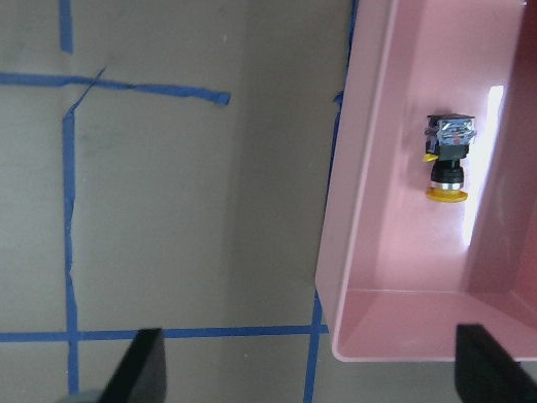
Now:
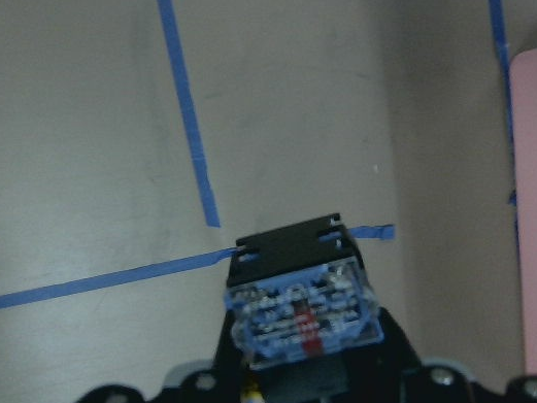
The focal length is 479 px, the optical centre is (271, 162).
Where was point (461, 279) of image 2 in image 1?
[281, 158]
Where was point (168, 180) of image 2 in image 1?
out of view
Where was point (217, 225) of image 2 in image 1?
[70, 51]
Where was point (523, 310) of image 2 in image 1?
[328, 199]
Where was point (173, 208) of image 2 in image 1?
[31, 24]
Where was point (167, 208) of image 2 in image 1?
[25, 22]
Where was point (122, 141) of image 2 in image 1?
out of view
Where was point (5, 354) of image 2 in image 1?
out of view
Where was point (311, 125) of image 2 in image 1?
out of view
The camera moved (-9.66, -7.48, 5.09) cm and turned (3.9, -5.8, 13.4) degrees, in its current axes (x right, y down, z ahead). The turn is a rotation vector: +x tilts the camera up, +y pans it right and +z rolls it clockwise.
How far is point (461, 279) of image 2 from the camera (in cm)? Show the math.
Match in image 1: (281, 158)
Lens distortion: small
With the camera's turn undone = (281, 158) rotated by (-3.9, 5.8, -13.4) degrees = (332, 183)
Parallax in x = 332 - 461 = -129 px
Pixels from centre = 332 - 271 = 61 px
Depth = (focal length * move right - pixels from centre * move ahead) / parallax = (479 * (-9.66) - 61 * 5.09) / (-129) = (-4627.14 - 310.49) / (-129) = -4937.63 / (-129) = 38.3 cm
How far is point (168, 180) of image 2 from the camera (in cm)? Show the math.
Match in image 1: out of view, so can't triangulate
Depth by eye ≈ 35.1 cm
